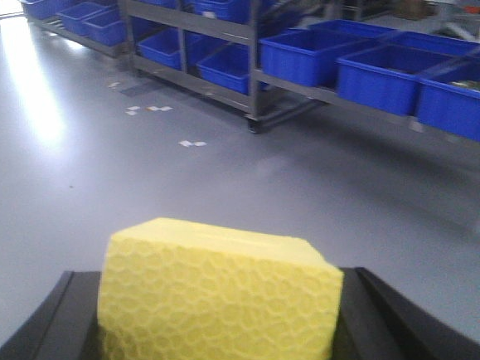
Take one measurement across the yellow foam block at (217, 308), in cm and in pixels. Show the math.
Physical size ≈ 5.5 cm
Endpoints: (98, 308), (337, 308)
Size in the image = 337 - 98 = 239 px
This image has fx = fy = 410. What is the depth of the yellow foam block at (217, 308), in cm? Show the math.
Depth = focal length · physical size / size in the image = 410 · 5.5 / 239 = 9.4 cm
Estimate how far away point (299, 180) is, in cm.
201.4
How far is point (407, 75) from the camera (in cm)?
159.4
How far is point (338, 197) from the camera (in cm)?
189.3
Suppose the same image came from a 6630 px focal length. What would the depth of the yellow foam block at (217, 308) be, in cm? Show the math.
Depth = focal length · physical size / size in the image = 6630 · 5.5 / 239 = 152.6 cm
